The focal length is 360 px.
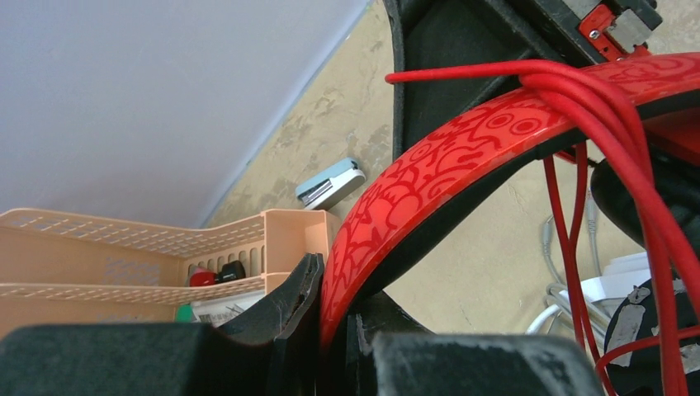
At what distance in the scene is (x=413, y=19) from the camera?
0.115 meters

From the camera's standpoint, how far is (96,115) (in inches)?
18.00

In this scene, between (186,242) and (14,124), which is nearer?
(14,124)

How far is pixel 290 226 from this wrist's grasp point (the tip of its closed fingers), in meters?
0.354

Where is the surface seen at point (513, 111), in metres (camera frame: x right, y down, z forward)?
(0.036, -0.020, 0.080)

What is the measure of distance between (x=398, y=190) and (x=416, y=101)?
0.053 metres

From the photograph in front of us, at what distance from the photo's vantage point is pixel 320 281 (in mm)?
111

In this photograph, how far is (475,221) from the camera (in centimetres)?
41.8

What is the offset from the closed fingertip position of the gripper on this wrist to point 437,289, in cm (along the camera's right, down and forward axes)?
(10.4, 7.8, 26.9)

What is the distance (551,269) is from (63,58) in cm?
59.1

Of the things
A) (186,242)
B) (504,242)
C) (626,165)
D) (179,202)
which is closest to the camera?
(626,165)

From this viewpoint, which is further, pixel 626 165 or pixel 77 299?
pixel 77 299

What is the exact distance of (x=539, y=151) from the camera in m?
0.071

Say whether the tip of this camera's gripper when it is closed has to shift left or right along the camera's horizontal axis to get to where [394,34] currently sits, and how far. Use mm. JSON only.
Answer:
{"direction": "right", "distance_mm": 20}

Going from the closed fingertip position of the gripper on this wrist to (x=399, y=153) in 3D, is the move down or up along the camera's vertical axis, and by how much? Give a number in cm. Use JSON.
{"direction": "up", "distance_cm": 4.3}

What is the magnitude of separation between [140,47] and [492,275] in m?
0.513

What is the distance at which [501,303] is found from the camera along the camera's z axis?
381 millimetres

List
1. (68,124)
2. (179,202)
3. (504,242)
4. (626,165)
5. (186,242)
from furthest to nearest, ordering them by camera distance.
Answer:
(179,202) → (186,242) → (68,124) → (504,242) → (626,165)

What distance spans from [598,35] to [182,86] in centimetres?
53.3

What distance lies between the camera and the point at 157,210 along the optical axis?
0.590m

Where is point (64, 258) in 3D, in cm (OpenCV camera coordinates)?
(-38.2, 7.5, 46.0)

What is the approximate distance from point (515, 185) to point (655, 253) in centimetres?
35.7

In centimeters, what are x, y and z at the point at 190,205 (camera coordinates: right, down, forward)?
(-29.3, 0.8, 62.7)

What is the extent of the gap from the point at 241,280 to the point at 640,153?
438mm

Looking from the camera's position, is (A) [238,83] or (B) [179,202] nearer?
(A) [238,83]

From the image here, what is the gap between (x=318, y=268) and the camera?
0.405 feet

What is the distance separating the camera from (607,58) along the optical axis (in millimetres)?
94
